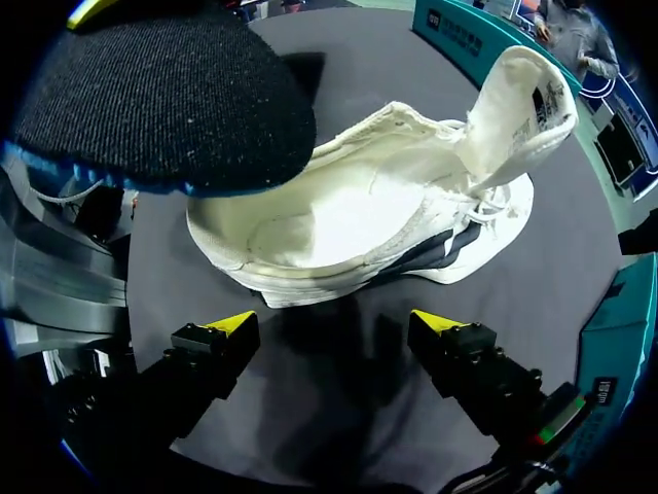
Comparing how far point (511, 160) and point (507, 254) are from the camera, the nearer is point (511, 160).
The distance separating point (322, 82) and point (351, 209) is roughly 0.239 meters.
Ranking point (291, 119) and point (345, 184) by depth, the farther comes out as point (345, 184).
Point (322, 82) has a depth from the camera of 0.270 meters.
Point (253, 131) sits 0.048 meters from the camera.
From the lens, point (351, 209) is about 0.163 meters away.
